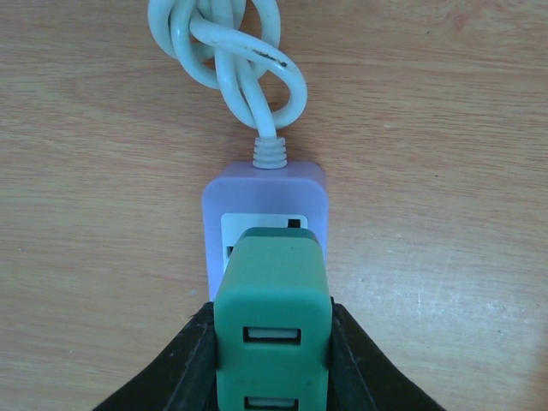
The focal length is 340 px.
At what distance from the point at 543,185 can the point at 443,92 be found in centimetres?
6.0

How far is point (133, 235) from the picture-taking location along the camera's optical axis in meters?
0.17

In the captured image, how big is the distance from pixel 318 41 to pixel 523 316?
0.16 m

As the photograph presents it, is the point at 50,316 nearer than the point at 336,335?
No

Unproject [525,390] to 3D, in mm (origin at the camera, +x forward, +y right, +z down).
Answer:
(173, 132, 97)

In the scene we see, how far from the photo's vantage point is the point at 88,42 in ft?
0.48

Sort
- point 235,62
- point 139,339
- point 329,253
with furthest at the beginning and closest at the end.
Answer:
point 139,339
point 329,253
point 235,62

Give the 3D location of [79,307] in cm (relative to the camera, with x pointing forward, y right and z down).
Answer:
(19.1, -11.1, 6.0)

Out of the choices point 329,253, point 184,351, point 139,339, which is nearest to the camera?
point 184,351

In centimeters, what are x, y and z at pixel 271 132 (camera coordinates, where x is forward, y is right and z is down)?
(13.5, 0.0, -2.8)

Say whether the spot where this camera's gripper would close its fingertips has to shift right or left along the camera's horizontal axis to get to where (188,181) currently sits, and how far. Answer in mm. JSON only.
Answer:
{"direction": "left", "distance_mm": 40}

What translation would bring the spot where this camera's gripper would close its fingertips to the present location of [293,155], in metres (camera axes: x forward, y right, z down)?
(0.055, 0.009, -0.055)

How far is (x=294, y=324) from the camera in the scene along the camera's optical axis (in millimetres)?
74

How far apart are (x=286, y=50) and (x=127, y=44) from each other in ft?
0.23

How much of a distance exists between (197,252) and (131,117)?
7.2 cm

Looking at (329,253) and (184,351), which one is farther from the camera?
(329,253)

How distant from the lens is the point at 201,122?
0.15 m

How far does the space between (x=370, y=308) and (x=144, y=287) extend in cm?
12.0

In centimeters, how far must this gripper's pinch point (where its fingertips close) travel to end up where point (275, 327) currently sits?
2.2

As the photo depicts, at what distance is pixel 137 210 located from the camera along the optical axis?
0.552 feet

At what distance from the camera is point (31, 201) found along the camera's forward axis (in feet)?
0.57

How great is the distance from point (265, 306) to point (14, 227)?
0.17 m

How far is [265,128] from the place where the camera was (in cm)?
13.3

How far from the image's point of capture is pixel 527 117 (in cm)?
13.5

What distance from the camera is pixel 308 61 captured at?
0.14 metres

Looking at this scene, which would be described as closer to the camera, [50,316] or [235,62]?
[235,62]

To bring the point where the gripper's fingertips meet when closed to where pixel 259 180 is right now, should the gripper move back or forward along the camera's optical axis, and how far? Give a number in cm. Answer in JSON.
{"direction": "forward", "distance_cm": 3.0}
